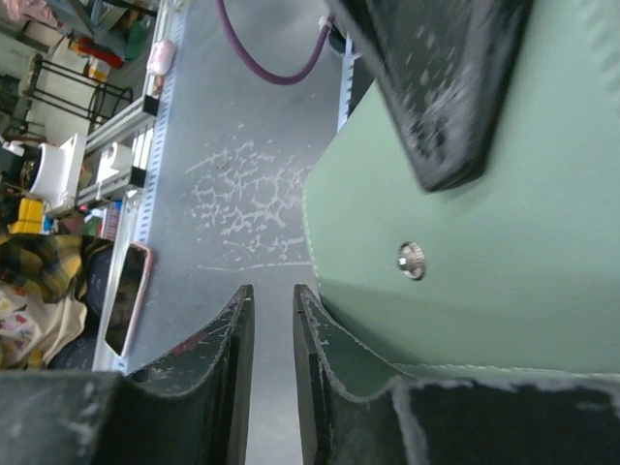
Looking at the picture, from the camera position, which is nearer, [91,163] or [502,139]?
[502,139]

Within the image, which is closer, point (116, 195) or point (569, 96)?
point (569, 96)

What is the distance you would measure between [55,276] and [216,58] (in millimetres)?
549

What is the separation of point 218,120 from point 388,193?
0.457 meters

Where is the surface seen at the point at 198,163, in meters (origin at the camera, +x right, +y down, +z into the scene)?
(-0.143, -0.088, 0.526)

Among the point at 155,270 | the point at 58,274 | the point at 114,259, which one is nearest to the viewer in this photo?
the point at 155,270

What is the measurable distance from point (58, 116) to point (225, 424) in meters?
4.577

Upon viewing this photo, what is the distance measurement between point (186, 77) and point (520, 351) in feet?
2.075

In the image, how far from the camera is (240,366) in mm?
96

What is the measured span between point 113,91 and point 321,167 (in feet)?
12.430

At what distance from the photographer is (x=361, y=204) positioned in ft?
0.345

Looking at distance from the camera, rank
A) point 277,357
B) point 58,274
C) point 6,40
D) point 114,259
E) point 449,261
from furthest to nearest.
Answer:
point 6,40, point 58,274, point 114,259, point 277,357, point 449,261

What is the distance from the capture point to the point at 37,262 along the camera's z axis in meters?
0.785

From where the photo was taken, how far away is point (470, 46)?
64 millimetres

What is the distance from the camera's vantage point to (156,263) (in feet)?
1.789

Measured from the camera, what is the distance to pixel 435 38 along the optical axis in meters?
0.070

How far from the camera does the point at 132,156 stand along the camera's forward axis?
2.260ft

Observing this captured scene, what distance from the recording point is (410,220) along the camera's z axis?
0.088 meters

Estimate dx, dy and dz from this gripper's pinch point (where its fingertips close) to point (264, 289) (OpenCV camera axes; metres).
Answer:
(-0.030, 0.031, 0.239)

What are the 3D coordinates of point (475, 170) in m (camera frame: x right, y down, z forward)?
(0.028, -0.011, 0.072)

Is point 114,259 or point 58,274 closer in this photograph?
point 114,259

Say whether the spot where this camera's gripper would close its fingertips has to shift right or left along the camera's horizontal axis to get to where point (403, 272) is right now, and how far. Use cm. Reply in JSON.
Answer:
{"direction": "right", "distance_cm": 3.3}

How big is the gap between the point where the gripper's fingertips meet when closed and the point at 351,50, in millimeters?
298

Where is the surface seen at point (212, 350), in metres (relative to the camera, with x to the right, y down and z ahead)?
(-0.020, 0.024, 0.086)

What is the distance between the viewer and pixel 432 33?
70mm

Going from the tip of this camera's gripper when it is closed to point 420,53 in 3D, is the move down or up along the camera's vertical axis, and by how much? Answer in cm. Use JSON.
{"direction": "up", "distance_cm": 5.2}

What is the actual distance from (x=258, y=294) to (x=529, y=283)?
0.343 meters
